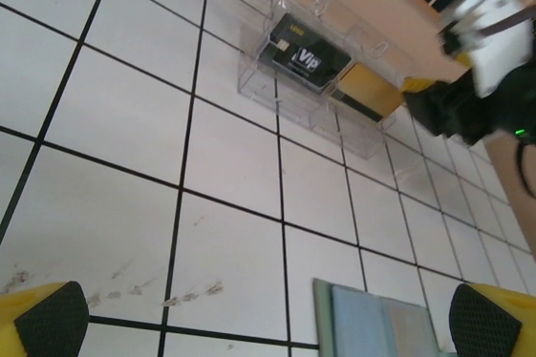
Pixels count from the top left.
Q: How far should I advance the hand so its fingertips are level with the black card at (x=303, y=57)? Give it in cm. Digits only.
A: 33.8
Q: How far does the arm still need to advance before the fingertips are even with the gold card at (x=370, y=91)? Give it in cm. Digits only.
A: 36.0
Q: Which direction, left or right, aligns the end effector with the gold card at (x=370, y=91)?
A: right
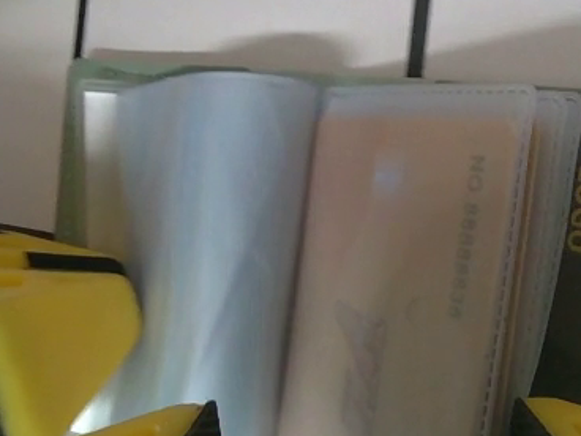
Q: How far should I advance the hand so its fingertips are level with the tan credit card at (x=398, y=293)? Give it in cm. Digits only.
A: 2.1
